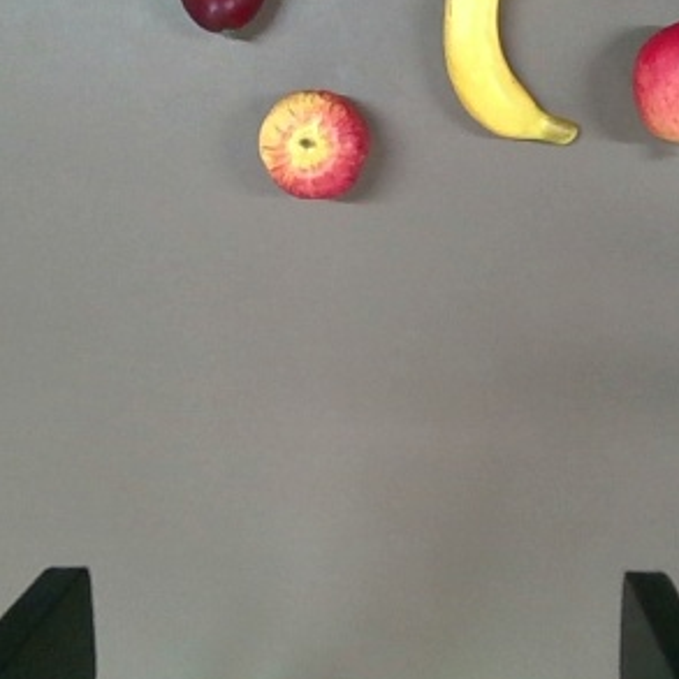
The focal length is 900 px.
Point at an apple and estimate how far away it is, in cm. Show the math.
Position in the image: (311, 142)
Opposite edges: (258, 144), (369, 144)
Size in pixels = 369 - 258 = 111 px
Actual size ≈ 7.1 cm
Distance = focal length × actual size / size in pixels = 900 × 7.1 / 111 = 57.6 cm
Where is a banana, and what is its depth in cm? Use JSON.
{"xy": [494, 1], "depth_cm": 57.6}
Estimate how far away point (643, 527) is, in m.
0.68
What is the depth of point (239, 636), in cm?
72.2
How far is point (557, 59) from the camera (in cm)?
61.1
